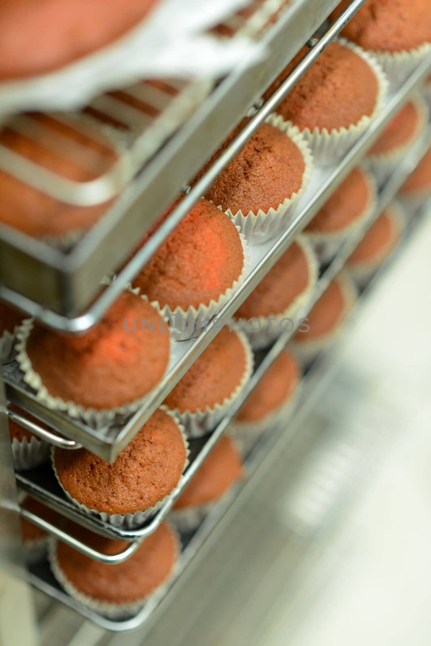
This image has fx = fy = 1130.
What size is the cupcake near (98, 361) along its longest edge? ~68 mm
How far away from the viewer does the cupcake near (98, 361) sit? ~511 mm
